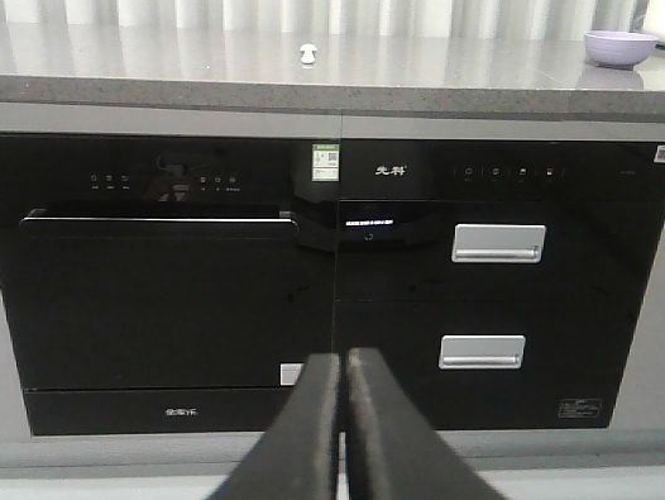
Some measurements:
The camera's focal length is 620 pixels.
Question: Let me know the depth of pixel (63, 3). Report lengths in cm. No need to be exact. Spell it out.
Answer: One hundred fifty-four centimetres.

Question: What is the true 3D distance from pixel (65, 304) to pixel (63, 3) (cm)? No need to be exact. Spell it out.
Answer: Eighty-two centimetres.

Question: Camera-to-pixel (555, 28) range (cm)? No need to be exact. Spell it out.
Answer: One hundred sixty-two centimetres.

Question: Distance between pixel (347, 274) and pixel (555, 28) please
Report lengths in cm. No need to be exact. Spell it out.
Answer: Ninety-four centimetres.

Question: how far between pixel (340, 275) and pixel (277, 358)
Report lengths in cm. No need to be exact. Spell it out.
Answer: Twenty-one centimetres.

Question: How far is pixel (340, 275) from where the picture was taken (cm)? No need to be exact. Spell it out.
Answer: One hundred fifteen centimetres.

